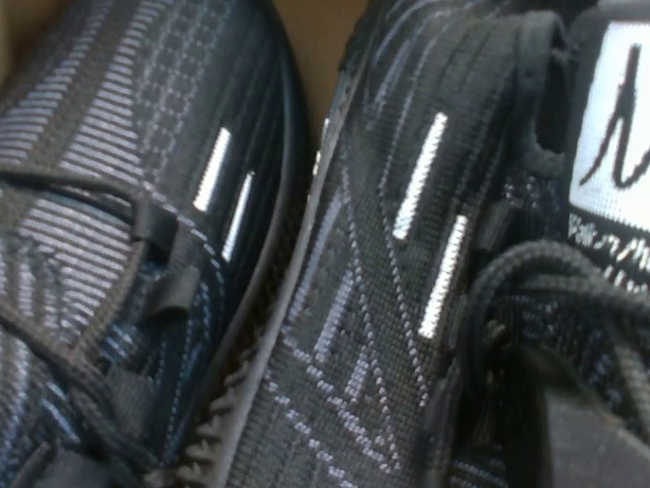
the matching sneaker at (128, 224) observed depth	0.138 m
measured distance the spot at pixel (113, 208) to the spot at pixel (98, 440)	0.051 m
depth of the spot at pixel (51, 209)	0.137 m
est. distance the spot at pixel (236, 120) to the shoe at (413, 268)	0.071 m
